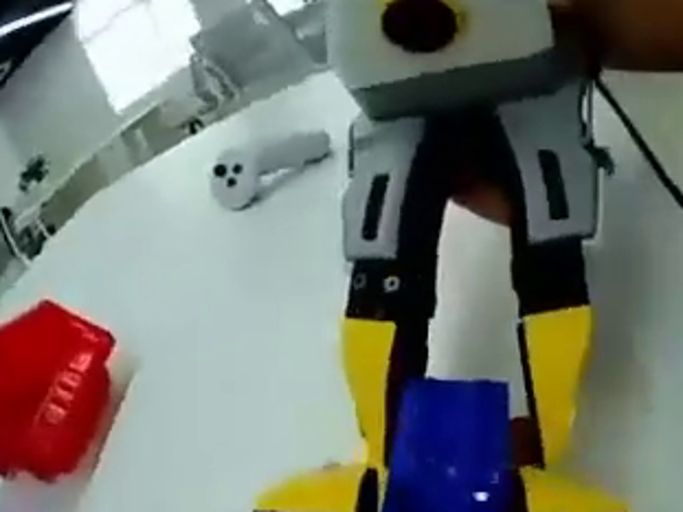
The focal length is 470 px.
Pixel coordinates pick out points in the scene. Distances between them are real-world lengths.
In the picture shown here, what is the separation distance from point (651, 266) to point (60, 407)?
35.4cm

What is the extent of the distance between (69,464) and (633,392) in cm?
33.2

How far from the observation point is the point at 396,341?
142 mm

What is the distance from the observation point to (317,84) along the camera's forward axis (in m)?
0.83

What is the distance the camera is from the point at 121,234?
0.65 m

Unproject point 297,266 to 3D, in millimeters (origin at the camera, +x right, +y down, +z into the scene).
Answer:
(-31, 8, 321)

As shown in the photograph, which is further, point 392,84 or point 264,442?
point 264,442

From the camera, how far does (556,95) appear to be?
14.6 centimetres

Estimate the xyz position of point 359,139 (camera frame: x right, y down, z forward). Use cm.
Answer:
(0.6, -4.6, 17.9)

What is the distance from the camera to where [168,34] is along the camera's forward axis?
4.45 meters

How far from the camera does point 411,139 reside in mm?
166

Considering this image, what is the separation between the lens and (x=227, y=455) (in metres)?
0.21

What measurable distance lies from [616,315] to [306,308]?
0.570 ft

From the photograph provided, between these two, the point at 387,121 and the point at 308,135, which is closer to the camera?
the point at 387,121

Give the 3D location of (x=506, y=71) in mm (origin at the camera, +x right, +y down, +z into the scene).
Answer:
(53, -62, 139)

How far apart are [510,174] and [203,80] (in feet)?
14.62

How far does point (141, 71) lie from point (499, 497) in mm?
5526

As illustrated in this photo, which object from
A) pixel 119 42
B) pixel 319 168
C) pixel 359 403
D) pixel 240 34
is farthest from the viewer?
pixel 119 42

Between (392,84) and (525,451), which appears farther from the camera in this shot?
(392,84)

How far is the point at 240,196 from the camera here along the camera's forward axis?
0.46m

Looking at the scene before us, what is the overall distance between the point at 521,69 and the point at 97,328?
12.48 inches

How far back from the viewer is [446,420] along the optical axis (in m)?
0.12

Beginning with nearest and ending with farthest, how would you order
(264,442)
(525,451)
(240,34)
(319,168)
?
(525,451) < (264,442) < (319,168) < (240,34)
